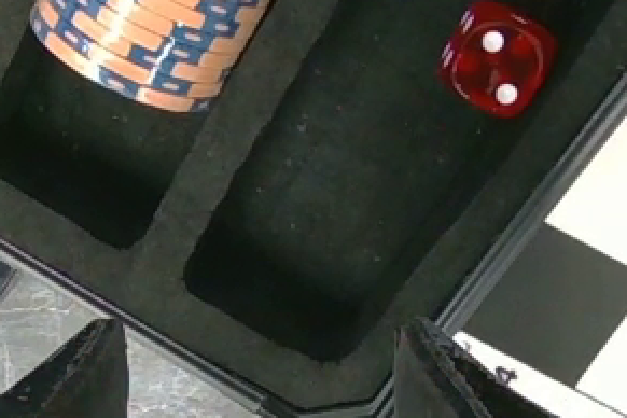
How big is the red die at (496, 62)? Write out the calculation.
Actual size: about 2.0 cm
Edge pixels: (472, 105), (523, 15)
Size in the image = sqrt((523 - 472)^2 + (105 - 15)^2) = 103 px
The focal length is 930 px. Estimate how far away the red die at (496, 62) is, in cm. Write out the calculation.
Depth = focal length * actual size / size in the image = 930 * 2.0 / 103 = 18.1 cm
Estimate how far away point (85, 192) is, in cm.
20.9
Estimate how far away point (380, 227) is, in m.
0.215
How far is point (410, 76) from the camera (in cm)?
20.0
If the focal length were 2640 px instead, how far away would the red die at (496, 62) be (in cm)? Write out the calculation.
Depth = focal length * actual size / size in the image = 2640 * 2.0 / 103 = 51.3 cm
